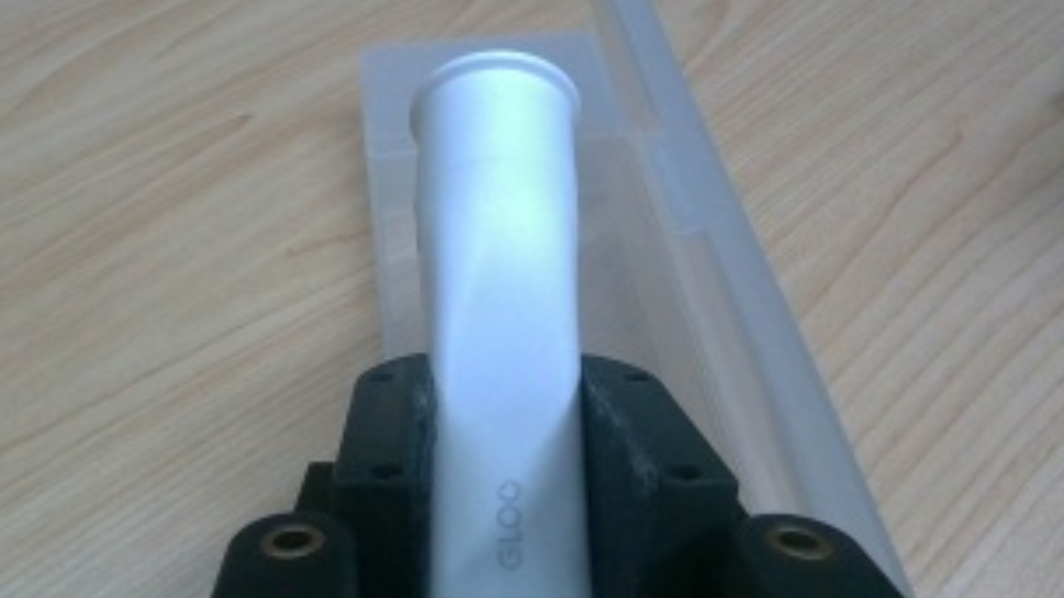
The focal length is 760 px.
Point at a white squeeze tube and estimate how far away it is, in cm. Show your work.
Location: (495, 375)
Edges: (435, 383), (578, 379)
Span in pixels = sqrt((578 - 435)^2 + (383 - 379)^2) = 143 px
Physical span ≈ 1.9 cm
Depth = focal length * physical span / span in pixels = 760 * 1.9 / 143 = 10.1 cm
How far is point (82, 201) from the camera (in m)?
0.222
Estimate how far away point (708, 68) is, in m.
0.253
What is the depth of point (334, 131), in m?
0.237
